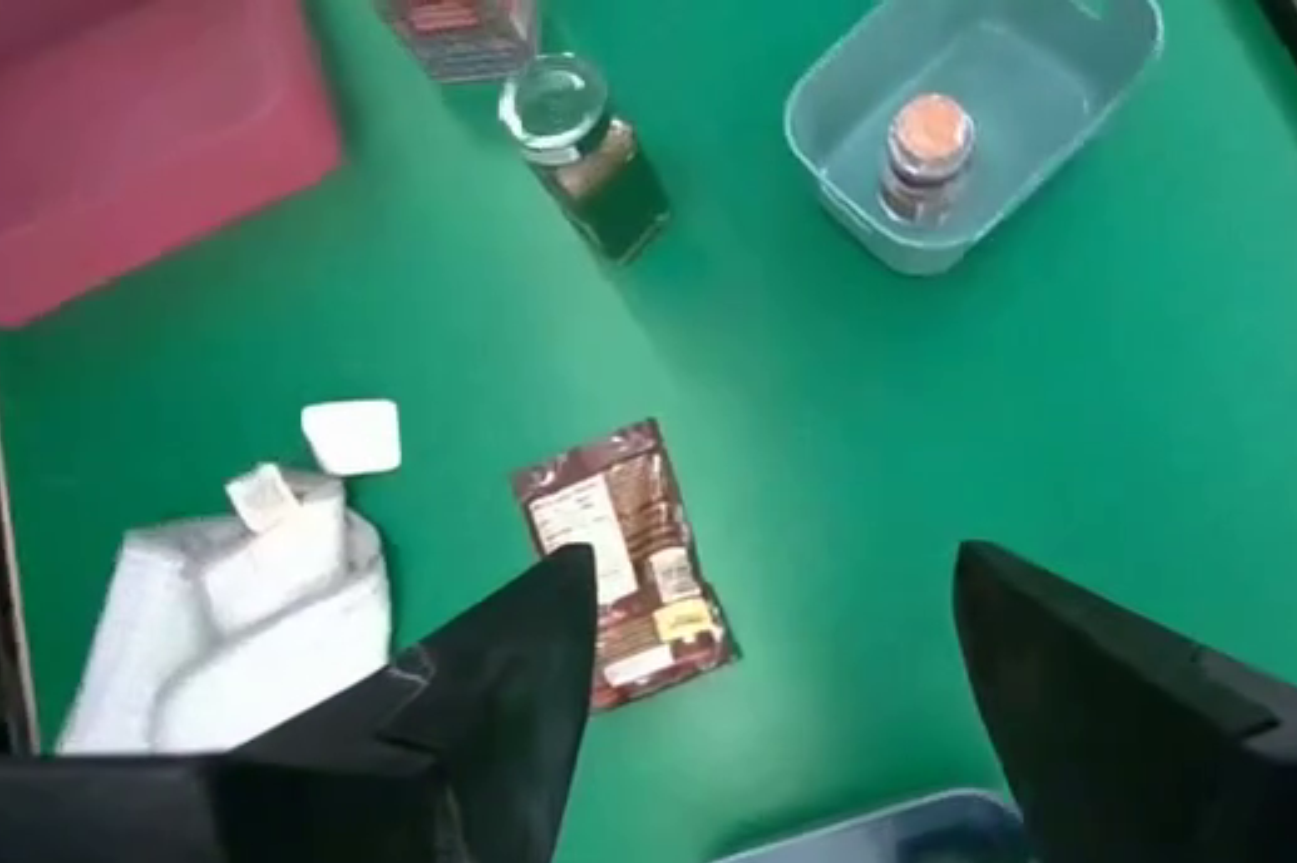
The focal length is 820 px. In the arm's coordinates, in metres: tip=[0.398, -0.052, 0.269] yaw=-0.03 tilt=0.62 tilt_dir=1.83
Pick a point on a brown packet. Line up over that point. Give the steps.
Brown packet: pixel (598, 497)
Where the gripper would land: (860, 623)
Offset right in the picture ≈ -0.124 m
Offset up in the picture ≈ 0.059 m
Picture right, in the arm's axes = (cos(yaw), sin(yaw)) = (cos(-0.03), sin(-0.03)) = (1.000, -0.030)
Picture up, in the arm's axes = (-sin(yaw), cos(yaw)) = (0.030, 1.000)
Move = offset right × picture right + offset up × picture up = -0.124 × (1.000, -0.030) + 0.059 × (0.030, 1.000) = (-0.122, 0.063) m
Goal = tip + move = (0.398, -0.052) + (-0.122, 0.063) = (0.276, 0.011) m
Length of the move = √((-0.122)² + 0.063²) = 0.137 m
Lined up already (within 0.02 m)? 0.137 ≥ 0.02, so no
